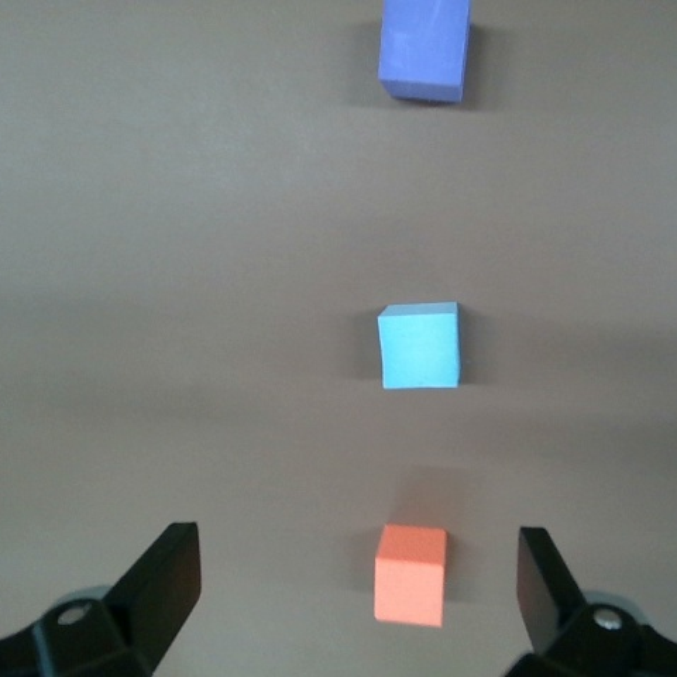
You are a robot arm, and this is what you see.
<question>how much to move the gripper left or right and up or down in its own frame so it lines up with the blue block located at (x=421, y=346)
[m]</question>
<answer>Right 0.030 metres, then up 0.024 metres</answer>
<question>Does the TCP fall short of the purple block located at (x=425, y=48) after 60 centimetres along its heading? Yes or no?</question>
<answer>No</answer>
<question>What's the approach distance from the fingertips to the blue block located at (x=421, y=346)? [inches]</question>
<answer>10.6 inches</answer>
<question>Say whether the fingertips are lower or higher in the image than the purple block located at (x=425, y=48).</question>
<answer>Lower</answer>
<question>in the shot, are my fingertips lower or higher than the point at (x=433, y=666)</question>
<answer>Higher</answer>
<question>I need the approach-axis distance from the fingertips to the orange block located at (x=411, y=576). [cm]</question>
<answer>30.2 centimetres</answer>
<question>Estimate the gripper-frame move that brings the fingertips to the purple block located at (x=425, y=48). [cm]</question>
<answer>Right 3.1 centimetres, then up 24.0 centimetres, then forward 25.0 centimetres</answer>
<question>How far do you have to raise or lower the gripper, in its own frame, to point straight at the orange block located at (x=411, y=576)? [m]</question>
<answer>Down 0.187 metres</answer>
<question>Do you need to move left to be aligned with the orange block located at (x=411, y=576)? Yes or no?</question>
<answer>No</answer>
